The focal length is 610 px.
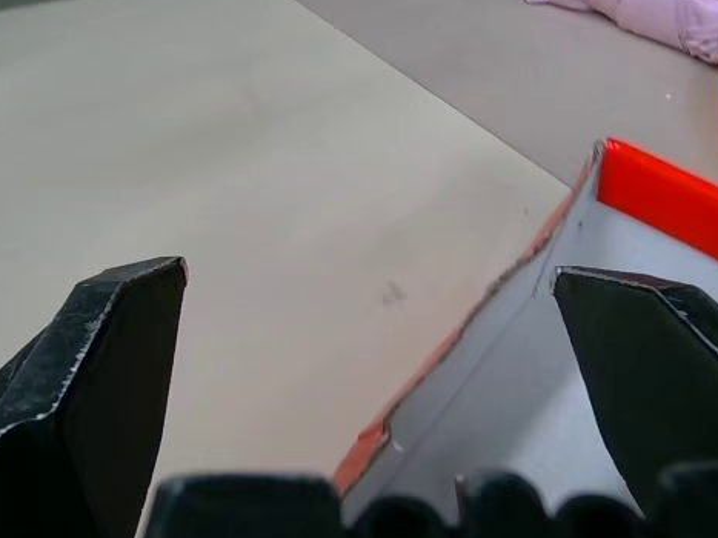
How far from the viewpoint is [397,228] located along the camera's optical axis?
0.889 ft

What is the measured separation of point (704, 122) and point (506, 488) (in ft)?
1.137

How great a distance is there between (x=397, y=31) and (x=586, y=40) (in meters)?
0.118

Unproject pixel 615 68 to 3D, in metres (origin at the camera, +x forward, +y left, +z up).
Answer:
(0.364, -0.152, 0.119)

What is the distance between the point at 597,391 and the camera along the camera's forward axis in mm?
93

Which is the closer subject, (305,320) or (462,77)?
(305,320)

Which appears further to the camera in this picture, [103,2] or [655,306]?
[103,2]

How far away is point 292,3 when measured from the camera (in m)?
0.385

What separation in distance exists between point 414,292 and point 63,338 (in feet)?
0.630

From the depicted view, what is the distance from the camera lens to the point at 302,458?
201 mm

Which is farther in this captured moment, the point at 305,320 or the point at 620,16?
the point at 620,16

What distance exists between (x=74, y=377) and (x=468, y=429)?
0.535 ft

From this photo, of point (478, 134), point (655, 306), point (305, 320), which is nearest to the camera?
point (655, 306)

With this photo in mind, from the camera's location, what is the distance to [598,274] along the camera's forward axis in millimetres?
93

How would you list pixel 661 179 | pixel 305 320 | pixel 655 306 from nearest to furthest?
pixel 655 306
pixel 661 179
pixel 305 320

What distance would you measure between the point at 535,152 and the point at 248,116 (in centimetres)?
14.8

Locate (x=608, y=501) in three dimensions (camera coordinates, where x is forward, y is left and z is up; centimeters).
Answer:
(5.2, -2.1, -1.9)

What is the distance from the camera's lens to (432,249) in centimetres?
26.4

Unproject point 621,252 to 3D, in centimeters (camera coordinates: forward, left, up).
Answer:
(20.1, -8.5, 0.5)

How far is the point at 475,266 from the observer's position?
0.855 ft

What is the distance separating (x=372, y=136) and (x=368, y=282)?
9.4cm

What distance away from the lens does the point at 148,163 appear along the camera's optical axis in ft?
0.922

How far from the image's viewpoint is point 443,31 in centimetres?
37.8
